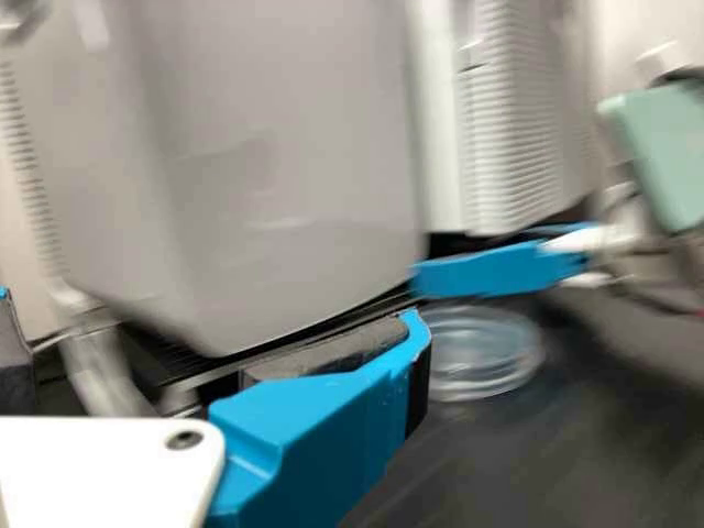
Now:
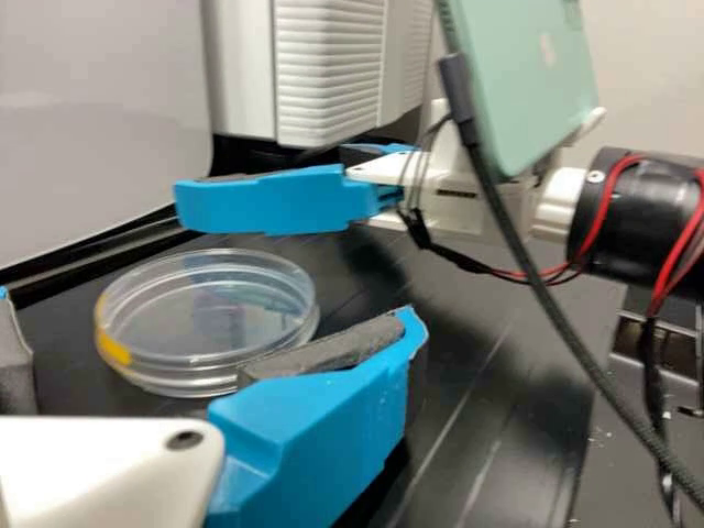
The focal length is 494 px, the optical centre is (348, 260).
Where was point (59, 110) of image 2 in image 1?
[334, 223]
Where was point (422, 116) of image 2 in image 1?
[596, 200]
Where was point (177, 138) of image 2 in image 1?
[398, 236]
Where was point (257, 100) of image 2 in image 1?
[454, 203]
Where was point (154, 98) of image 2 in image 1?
[385, 210]
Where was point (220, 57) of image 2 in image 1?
[424, 176]
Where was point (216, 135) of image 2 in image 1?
[419, 233]
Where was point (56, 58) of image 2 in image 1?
[333, 191]
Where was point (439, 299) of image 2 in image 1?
[636, 345]
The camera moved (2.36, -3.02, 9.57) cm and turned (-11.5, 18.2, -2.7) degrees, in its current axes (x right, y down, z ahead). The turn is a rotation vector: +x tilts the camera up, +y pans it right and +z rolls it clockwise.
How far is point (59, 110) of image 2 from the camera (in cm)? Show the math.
Same point in image 1: (334, 223)
Lens distortion: small
Corrected for the turn = (334, 223) rotated by (11.5, -18.2, 2.7) degrees = (170, 109)
Parallax in x = 170 - 59 = 111 px
Pixels from centre = 170 - 348 = -178 px
Depth = (focal length · move right - pixels from centre · move ahead) / parallax = (494 · 2.36 - (-178) · 9.57) / 111 = (1165.84 - (-1703.46)) / 111 = 2869.3 / 111 = 25.8 cm
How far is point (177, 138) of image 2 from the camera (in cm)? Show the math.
Same point in image 1: (398, 236)
Lens distortion: small
Corrected for the turn = (398, 236) rotated by (11.5, -18.2, 2.7) degrees = (241, 131)
Parallax in x = 241 - 177 = 64 px
Pixels from centre = 241 - 348 = -107 px
Depth = (focal length · move right - pixels from centre · move ahead) / parallax = (494 · 2.36 - (-107) · 9.57) / 64 = (1165.84 - (-1023.99)) / 64 = 2189.83 / 64 = 34.2 cm
